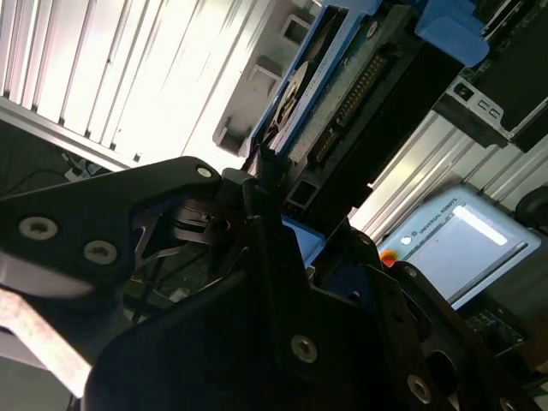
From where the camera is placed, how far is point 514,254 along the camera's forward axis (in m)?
0.59

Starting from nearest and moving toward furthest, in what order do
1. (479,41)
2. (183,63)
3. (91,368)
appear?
(91,368) < (479,41) < (183,63)

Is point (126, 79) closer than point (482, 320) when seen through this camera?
Yes

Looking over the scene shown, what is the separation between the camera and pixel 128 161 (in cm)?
54.7

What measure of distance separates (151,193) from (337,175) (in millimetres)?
60

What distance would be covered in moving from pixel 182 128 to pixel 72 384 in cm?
49.0

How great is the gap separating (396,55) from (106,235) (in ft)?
0.30

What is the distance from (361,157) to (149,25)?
441mm

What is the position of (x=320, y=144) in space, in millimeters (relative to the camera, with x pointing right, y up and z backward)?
(16, 20, -116)

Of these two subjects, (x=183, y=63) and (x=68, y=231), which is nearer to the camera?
(x=68, y=231)

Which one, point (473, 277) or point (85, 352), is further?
point (473, 277)

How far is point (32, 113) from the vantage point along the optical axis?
0.51 m

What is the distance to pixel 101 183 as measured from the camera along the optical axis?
3.33 inches

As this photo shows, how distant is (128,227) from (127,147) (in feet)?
1.67

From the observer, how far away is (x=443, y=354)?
0.315 feet

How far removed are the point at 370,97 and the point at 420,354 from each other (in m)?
0.07

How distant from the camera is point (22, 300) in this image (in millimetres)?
63

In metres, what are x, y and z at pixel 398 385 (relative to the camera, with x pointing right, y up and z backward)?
(0.025, -0.037, -0.068)

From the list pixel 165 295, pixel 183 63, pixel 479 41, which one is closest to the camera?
pixel 479 41

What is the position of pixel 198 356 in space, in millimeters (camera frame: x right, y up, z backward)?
(-14, -28, -62)

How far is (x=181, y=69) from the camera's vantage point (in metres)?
0.47

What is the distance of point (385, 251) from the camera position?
0.59 m

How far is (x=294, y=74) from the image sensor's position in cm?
18.3
